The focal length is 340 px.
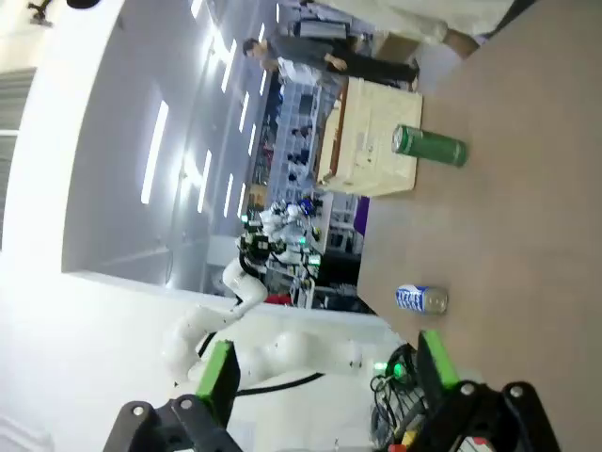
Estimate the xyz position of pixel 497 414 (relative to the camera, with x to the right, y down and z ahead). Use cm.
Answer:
(6.2, 5.4, 8.2)

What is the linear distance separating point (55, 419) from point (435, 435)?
1613 mm

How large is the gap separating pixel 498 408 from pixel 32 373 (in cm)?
162.4

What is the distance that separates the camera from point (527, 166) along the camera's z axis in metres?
0.38

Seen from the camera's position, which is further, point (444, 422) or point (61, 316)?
point (61, 316)

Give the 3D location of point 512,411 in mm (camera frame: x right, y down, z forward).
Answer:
(63, 50, 75)

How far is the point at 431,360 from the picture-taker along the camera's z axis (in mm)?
113

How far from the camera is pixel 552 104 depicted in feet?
1.07

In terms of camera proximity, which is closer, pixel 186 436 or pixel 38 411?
pixel 186 436

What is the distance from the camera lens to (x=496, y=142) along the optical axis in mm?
466

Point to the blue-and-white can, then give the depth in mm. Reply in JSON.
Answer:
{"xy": [422, 298], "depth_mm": 539}

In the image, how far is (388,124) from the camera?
701 millimetres

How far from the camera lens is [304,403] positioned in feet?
3.44

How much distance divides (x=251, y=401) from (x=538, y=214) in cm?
100.7

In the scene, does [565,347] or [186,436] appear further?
[565,347]

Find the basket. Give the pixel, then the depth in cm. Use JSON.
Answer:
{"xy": [367, 141], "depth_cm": 70.1}

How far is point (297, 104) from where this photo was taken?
178.72 inches

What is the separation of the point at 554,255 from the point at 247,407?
1.02 metres

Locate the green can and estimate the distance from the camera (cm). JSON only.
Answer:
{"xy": [430, 145], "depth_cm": 52.9}

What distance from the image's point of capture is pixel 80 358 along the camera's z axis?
3.542 feet
